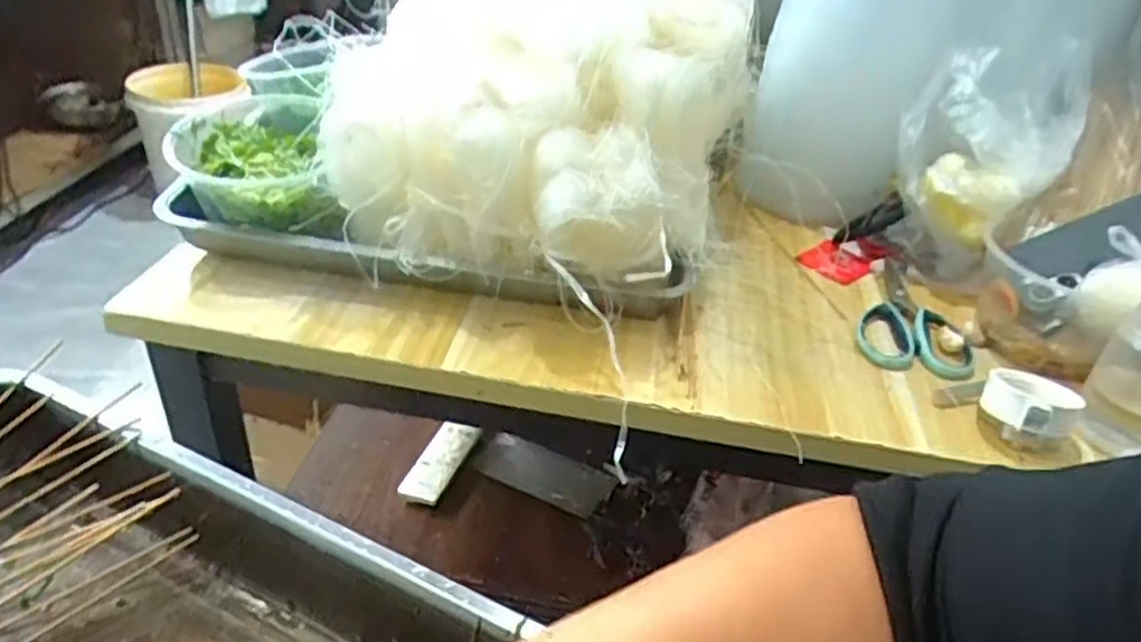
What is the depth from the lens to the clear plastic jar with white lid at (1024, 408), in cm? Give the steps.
Opposite edges: (978, 400), (1074, 429)
True span parallel to the image plane ≈ 7.8 cm
Span in the image = √((1074 − 978)² + (429 − 400)²) = 100 px
Focal length ≈ 800 px
Distance = focal length × true span ÷ span in the image = 800 × 7.8 ÷ 100 = 62.4 cm
